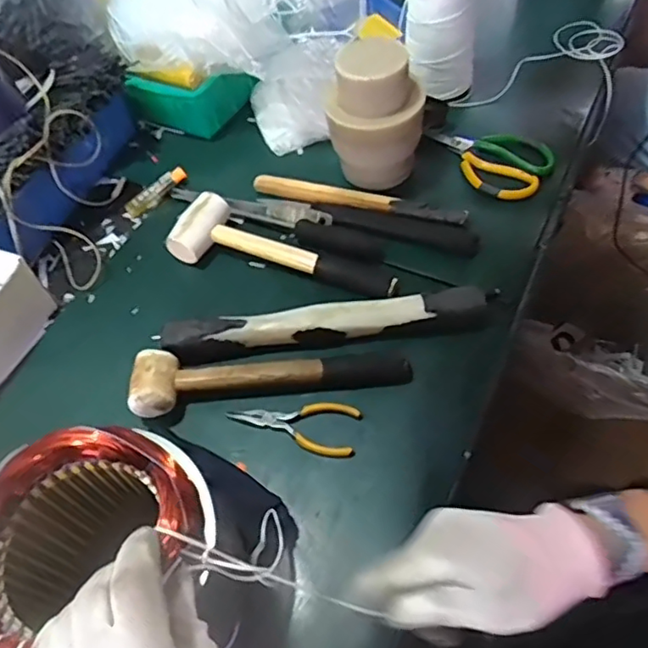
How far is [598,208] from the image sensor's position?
3.806 ft

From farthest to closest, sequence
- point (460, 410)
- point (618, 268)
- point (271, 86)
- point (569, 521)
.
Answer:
point (618, 268) > point (271, 86) > point (460, 410) > point (569, 521)

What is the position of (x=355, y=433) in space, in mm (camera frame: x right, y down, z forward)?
(29, 101, 551)

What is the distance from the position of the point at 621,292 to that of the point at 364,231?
74.6 centimetres

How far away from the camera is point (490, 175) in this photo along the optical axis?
73.4 centimetres

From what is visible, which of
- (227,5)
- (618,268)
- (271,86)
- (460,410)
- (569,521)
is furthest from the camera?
(618,268)

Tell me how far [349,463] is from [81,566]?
9.24 inches

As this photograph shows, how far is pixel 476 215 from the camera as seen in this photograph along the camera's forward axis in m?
0.704

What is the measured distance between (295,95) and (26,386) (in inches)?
19.15

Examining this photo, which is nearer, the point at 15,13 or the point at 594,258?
the point at 15,13

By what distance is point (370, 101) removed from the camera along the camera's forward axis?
2.117ft

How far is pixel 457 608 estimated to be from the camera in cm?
35.0

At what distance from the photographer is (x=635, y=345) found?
128.9 centimetres

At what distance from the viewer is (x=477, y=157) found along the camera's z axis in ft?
2.451

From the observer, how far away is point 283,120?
806mm

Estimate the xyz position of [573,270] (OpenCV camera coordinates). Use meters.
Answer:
(0.503, -0.108, 1.205)

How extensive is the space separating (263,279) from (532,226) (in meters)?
0.316

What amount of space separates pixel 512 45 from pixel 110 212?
764 mm

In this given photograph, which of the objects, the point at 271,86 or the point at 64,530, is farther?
the point at 271,86

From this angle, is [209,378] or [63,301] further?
[63,301]

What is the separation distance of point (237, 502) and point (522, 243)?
423 mm

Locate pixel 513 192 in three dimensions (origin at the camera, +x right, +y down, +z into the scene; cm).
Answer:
(22.3, -15.4, 70.5)

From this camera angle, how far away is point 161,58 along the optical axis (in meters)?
0.788
